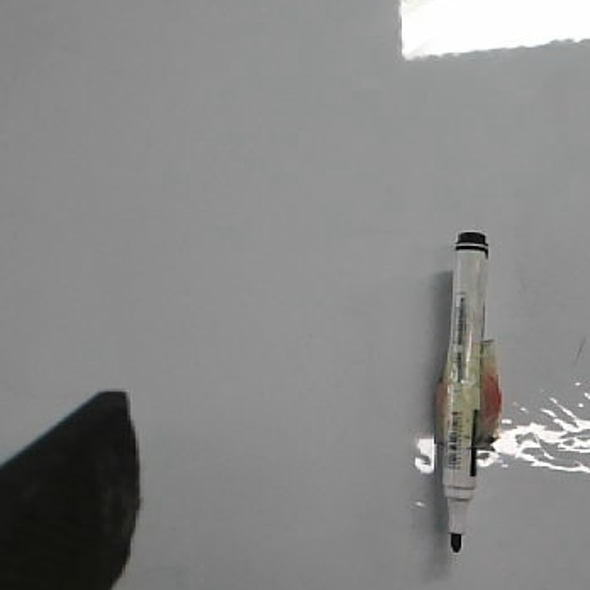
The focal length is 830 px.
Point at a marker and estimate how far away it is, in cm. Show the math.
Pixel: (461, 380)
Endpoints: (455, 550), (469, 233)
Apparent size = √((469 − 455)² + (550 − 233)²) = 317 px
True size ≈ 13.7 cm
Distance from the camera = focal length × true size / apparent size = 830 × 13.7 / 317 = 35.9 cm
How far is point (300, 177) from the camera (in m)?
0.418
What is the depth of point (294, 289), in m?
0.401
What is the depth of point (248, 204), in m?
0.412
